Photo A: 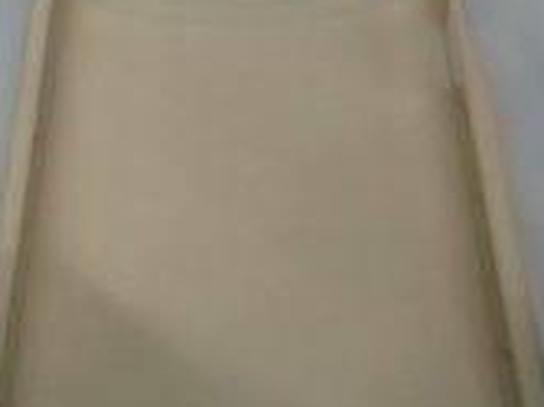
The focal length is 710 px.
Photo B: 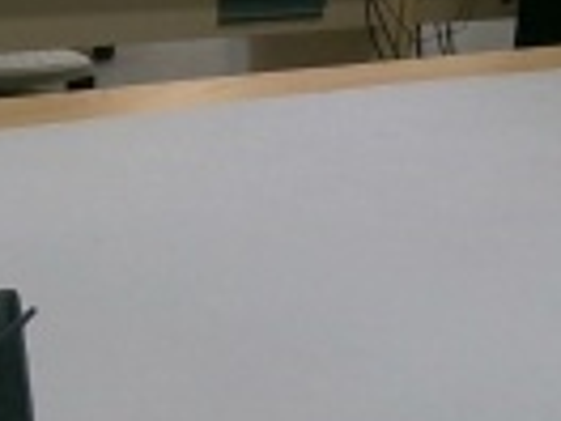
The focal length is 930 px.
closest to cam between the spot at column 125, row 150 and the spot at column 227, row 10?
spot at column 125, row 150
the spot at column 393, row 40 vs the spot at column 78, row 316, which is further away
spot at column 393, row 40
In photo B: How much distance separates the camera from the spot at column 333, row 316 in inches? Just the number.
12.1
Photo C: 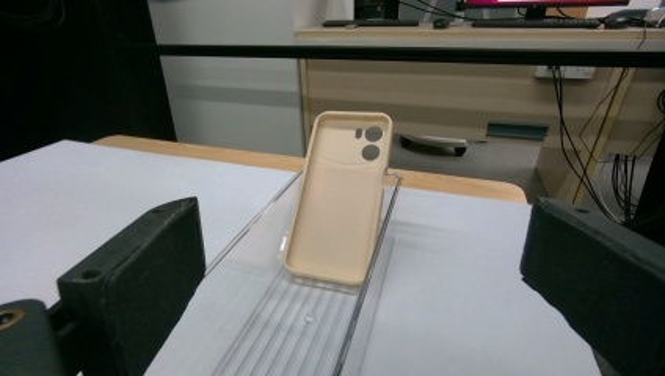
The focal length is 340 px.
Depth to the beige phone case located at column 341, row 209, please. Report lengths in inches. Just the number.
12.4
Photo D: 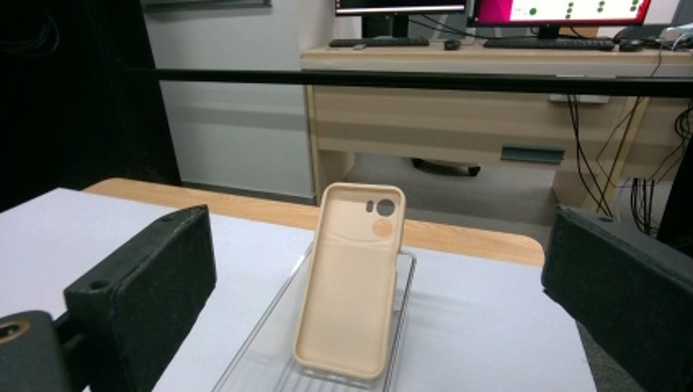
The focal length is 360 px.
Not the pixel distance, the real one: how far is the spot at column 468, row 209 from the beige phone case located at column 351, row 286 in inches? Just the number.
61.1
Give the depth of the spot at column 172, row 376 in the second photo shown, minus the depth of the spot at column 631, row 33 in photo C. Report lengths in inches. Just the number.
-32.3
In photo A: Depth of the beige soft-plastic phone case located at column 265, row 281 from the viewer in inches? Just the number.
5.3
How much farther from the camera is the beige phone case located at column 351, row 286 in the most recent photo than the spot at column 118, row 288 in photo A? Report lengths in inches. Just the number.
7.1
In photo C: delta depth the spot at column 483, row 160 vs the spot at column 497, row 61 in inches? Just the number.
41.0
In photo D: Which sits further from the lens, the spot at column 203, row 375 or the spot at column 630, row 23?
spot at column 630, row 23
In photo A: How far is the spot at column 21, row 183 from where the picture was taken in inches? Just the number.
5.8
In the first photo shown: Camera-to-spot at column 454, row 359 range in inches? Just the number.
4.8
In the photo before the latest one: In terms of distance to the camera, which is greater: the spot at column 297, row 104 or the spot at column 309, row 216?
spot at column 297, row 104
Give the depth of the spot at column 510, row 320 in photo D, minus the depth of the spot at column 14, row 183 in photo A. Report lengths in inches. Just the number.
7.6
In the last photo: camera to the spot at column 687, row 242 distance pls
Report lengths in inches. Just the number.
40.0
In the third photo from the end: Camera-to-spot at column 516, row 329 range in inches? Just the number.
12.0
